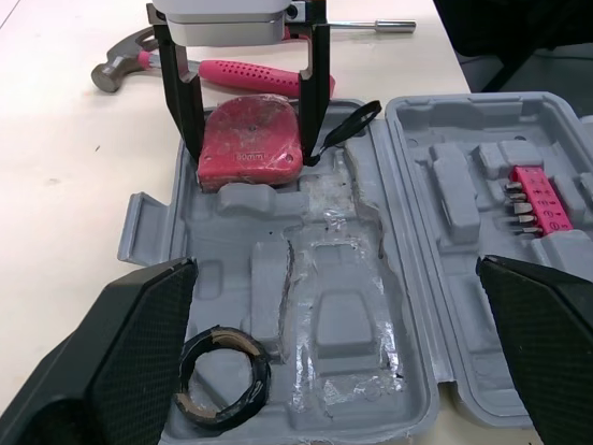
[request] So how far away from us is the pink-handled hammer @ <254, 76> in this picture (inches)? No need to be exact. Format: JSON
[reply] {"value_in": 13}
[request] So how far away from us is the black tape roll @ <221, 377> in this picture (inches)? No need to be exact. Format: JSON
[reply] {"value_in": 7}
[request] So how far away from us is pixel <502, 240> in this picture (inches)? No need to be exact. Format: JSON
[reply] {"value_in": 9}
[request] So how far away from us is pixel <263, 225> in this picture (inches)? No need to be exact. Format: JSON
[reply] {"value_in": 9}
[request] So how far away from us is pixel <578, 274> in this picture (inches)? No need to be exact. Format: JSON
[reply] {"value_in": 8}
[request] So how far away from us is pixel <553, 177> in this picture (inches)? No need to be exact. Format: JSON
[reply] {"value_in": 9}
